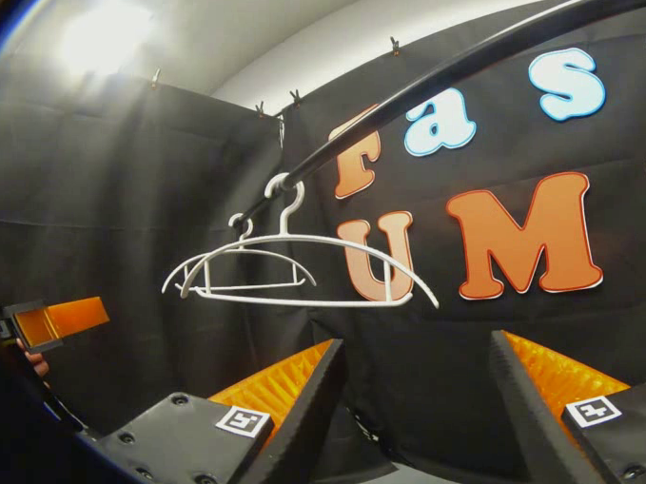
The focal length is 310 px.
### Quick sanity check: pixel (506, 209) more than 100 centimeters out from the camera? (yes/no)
no

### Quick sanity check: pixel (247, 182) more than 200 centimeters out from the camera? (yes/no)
no

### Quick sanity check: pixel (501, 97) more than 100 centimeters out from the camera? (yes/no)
no

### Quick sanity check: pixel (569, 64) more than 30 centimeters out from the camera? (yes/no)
yes

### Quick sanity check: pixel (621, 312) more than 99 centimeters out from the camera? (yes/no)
no

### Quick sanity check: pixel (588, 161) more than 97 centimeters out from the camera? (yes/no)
no

